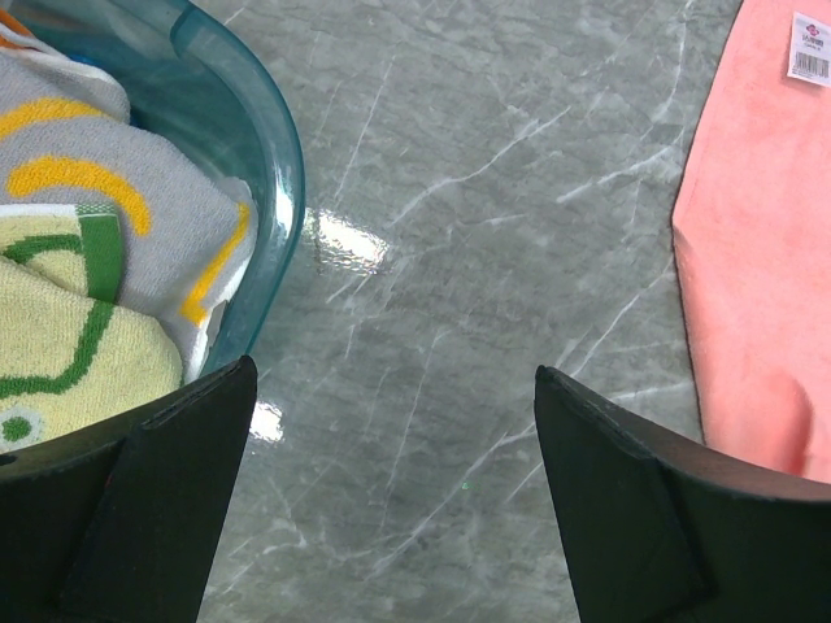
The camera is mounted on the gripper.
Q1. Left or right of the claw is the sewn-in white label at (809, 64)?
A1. right

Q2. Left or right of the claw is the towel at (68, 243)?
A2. left

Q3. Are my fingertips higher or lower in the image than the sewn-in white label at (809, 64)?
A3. lower

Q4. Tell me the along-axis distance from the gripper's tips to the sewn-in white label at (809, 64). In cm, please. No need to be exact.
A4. 26 centimeters

